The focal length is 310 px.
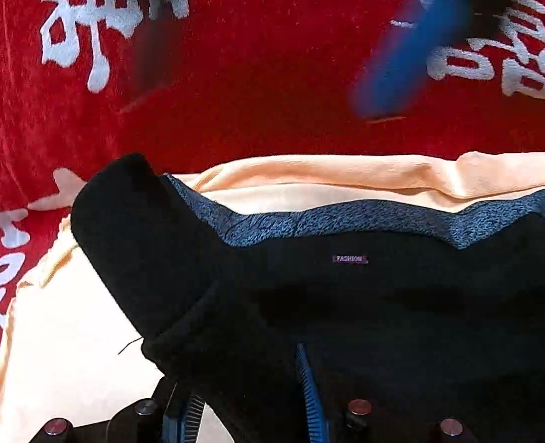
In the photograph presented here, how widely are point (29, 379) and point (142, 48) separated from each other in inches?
12.70

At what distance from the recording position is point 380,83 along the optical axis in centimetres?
23.8

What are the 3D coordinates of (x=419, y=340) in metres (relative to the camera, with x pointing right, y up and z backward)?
(0.099, -0.075, -0.175)

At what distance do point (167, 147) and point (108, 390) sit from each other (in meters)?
0.22

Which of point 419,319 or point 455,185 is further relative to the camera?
point 455,185

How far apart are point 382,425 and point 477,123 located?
1.004ft

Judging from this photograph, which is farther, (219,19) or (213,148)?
(213,148)

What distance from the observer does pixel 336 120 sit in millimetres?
262

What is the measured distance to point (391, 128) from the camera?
0.27m

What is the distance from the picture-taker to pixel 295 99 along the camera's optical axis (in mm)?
251

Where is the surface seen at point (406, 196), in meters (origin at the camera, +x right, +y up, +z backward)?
(0.126, 0.026, -0.268)

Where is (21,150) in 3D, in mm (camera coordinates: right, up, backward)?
(-278, 93, -254)

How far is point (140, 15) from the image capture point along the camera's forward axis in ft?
0.63

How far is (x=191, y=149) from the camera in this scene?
27.9 cm

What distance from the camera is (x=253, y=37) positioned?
0.21 meters

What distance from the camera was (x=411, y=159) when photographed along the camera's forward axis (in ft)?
0.87

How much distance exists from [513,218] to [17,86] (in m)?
0.49

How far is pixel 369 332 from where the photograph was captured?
0.18 metres

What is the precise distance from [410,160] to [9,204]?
1.596ft

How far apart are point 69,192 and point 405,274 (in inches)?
13.77
